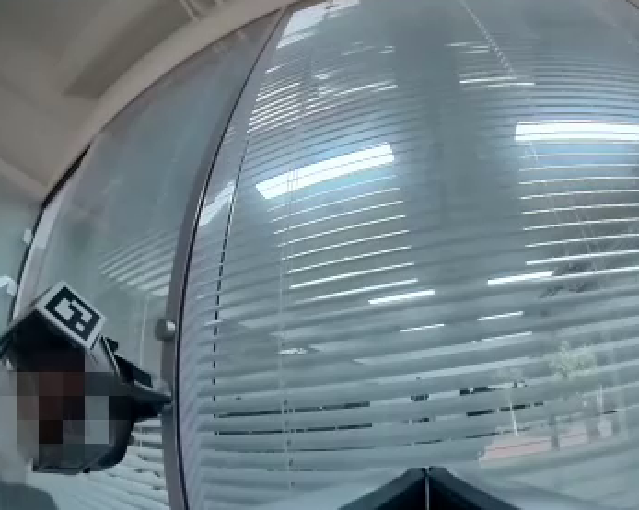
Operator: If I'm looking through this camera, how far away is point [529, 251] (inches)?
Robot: 9.4 in.
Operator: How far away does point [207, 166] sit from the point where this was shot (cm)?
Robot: 54.3 cm.
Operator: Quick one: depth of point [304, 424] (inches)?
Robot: 10.7 in.
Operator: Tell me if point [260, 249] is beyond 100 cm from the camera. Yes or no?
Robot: No.
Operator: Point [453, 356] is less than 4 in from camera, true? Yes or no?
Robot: No.
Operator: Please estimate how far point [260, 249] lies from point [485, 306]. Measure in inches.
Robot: 11.9 in.
